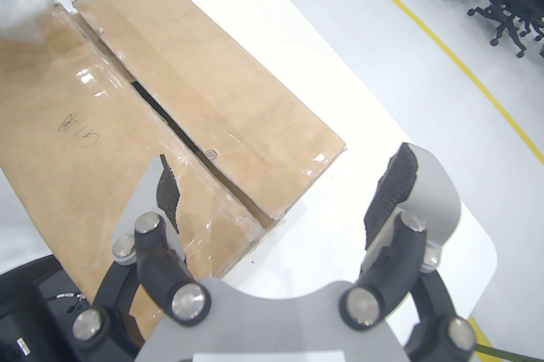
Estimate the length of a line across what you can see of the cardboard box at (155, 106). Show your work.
Real size: about 24.9 cm
Opposite edges: (38, 231), (225, 33)
Size in the image = sqrt((225 - 38)^2 + (231 - 33)^2) = 272 px
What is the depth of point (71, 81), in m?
0.201
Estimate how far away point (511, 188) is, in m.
1.362
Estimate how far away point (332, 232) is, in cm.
36.8
